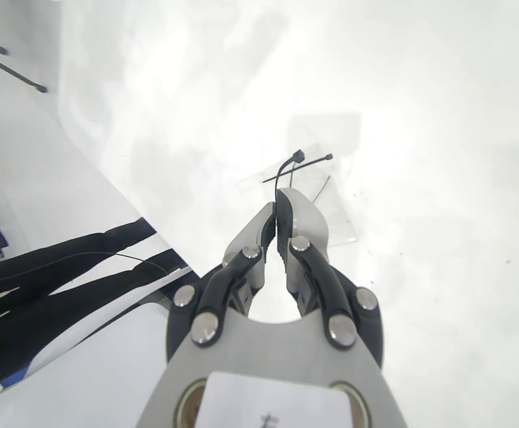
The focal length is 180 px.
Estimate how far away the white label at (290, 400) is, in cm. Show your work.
Real size ≈ 3.5 cm
Edge pixels: (202, 400), (348, 400)
Size in pixels = 348 - 202 = 146 px
Distance = focal length * real size / size in pixels = 180 * 3.5 / 146 = 4.3 cm
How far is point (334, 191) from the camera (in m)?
0.192
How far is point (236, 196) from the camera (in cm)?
24.2
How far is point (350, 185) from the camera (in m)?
0.184
